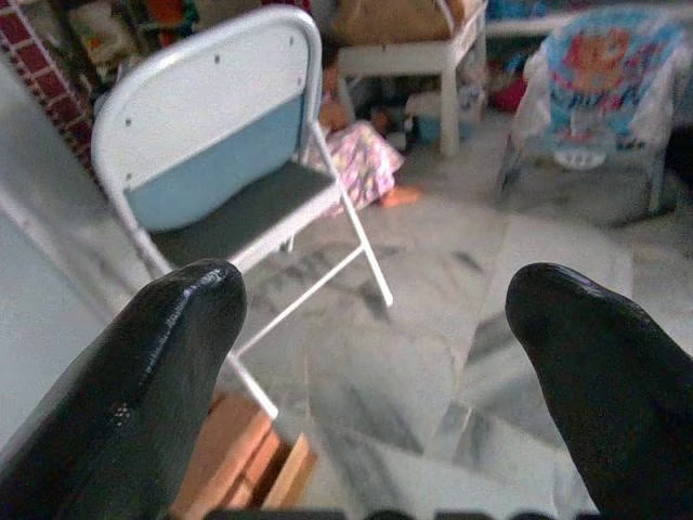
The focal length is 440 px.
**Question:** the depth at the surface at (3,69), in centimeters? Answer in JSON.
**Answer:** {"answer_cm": 78.1}

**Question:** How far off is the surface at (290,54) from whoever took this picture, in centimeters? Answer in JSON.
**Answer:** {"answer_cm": 72.3}

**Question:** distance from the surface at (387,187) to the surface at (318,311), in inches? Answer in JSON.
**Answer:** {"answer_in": 19.9}

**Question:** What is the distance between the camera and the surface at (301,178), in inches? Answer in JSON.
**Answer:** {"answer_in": 36.5}

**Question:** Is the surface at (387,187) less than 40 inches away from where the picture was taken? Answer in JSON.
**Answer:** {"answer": false}

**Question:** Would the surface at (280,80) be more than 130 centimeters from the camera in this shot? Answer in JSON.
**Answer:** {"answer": false}

